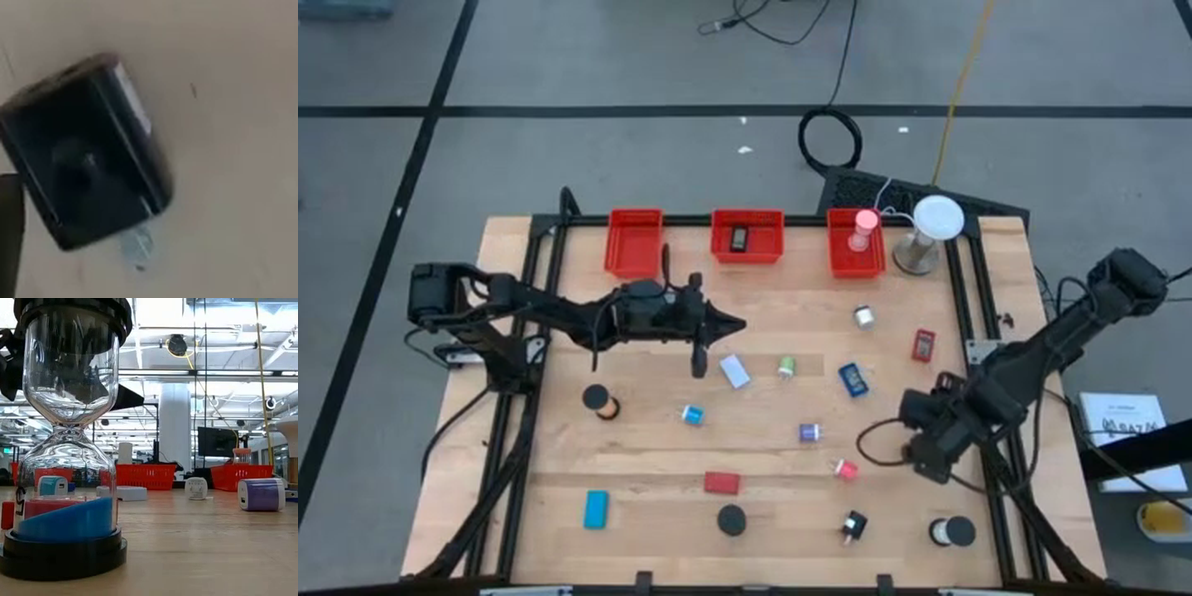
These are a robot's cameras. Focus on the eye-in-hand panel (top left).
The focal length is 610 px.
From where the camera is, is the small black cube near (83, 151) the more distant one compared to the surface at (217, 257)? Yes or no?
Answer:
No
Do you think the surface at (102, 183) or the surface at (161, 142) is closer to the camera?
Answer:
surface at (102, 183)
Compute the depth of the surface at (85, 55) in camera coordinates. Give it in m. Number only.
Answer:
0.168
camera to the surface at (78, 1) distance pls
Give it in m. Number only.
Answer:
0.163
how far apart the surface at (217, 257) and the small black cube near (83, 151)
Give it in m. Number only.
Answer:
0.060
whats closer to the camera the surface at (29, 227) or the surface at (104, 231)
Answer:
surface at (104, 231)
Distance from the surface at (78, 1) to the surface at (104, 231), in m? Number only.
Answer:
0.062
